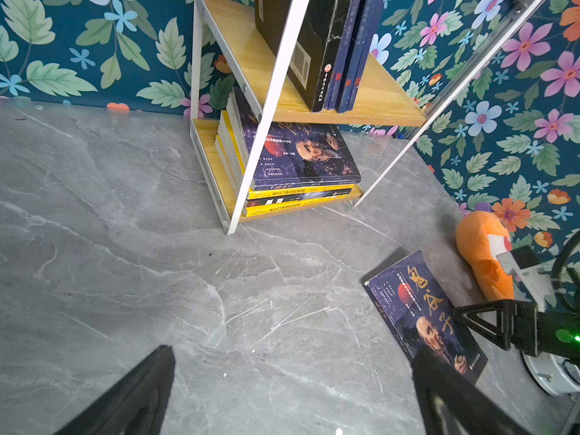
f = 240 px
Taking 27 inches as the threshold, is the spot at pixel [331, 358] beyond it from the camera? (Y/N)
N
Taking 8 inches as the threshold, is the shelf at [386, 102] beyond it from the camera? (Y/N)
Y
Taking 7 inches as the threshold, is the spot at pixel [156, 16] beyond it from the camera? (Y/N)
Y
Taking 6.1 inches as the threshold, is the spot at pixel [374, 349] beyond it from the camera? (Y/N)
Y
